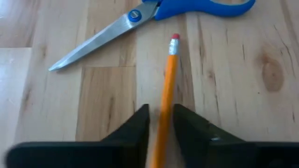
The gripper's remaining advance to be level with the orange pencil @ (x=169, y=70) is 18 millimeters.
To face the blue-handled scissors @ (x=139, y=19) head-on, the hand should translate 19 millimeters left and 64 millimeters up.
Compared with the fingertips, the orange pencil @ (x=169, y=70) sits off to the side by 4 millimeters right.
